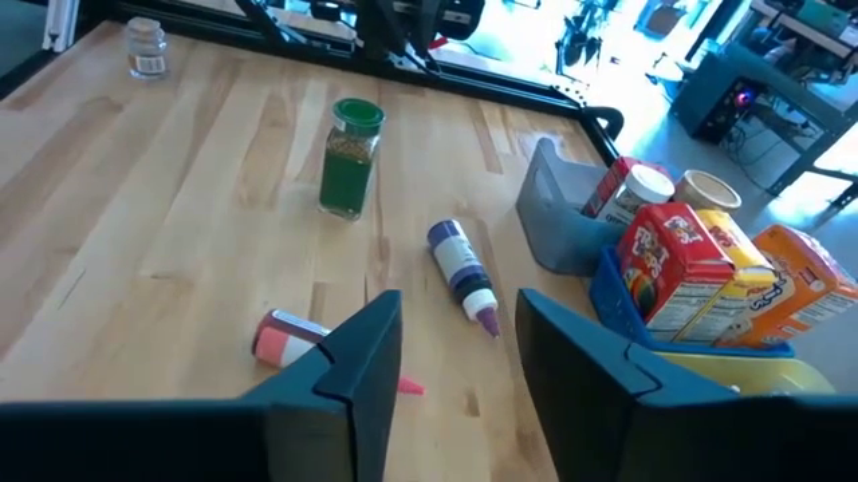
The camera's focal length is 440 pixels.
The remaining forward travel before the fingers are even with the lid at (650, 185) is 29.9 cm.
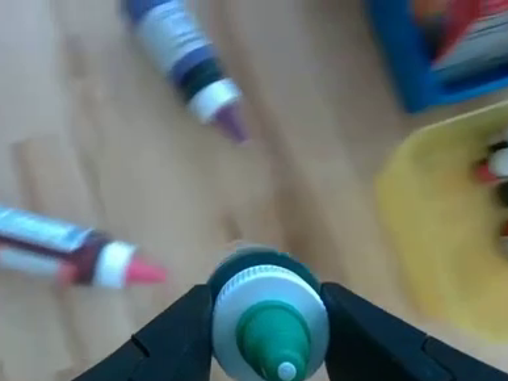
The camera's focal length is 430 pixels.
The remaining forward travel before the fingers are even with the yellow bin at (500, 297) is 17.0 cm.
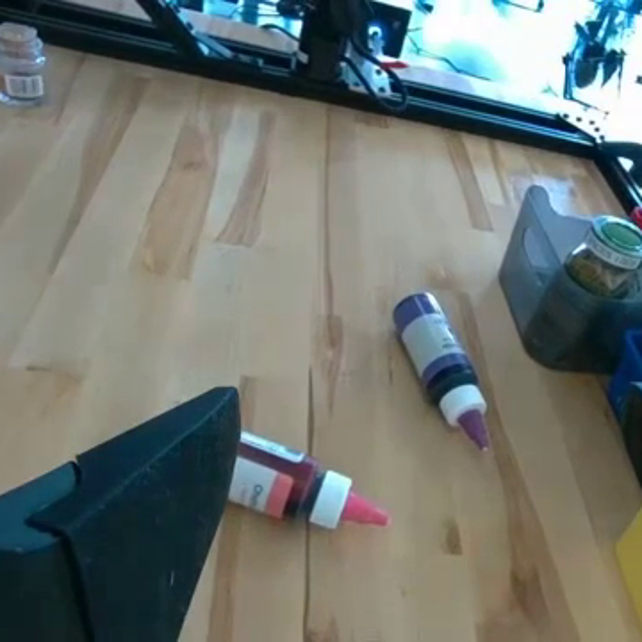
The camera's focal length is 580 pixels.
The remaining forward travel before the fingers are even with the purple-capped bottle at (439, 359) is 25.3 cm.
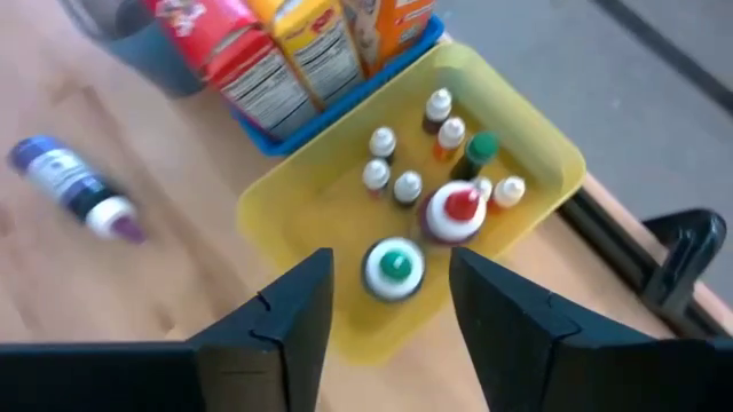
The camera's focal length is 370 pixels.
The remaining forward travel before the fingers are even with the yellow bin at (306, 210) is 17.2 cm.
